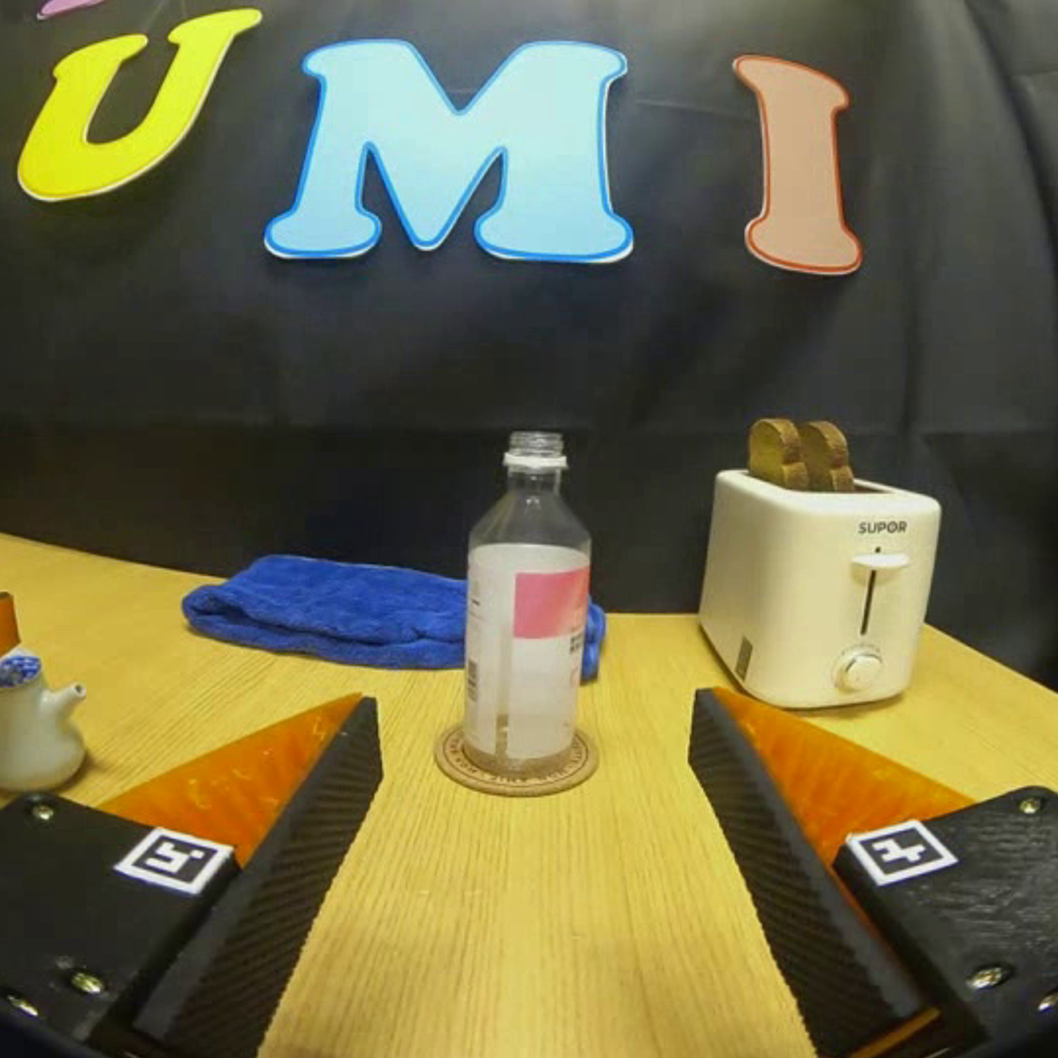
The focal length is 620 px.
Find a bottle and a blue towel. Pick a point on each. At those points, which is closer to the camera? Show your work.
Bottle: pixel (529, 555), depth ≈ 26.9 cm
Blue towel: pixel (363, 614), depth ≈ 45.0 cm
Compare the depths: 26.9 < 45.0
Closer to the camera: bottle
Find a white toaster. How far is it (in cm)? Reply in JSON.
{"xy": [816, 580], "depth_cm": 33.6}
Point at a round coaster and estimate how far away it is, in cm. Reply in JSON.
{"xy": [459, 767], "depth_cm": 28.6}
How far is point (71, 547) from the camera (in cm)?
57.2
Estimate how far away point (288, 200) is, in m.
0.539
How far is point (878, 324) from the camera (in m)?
0.586
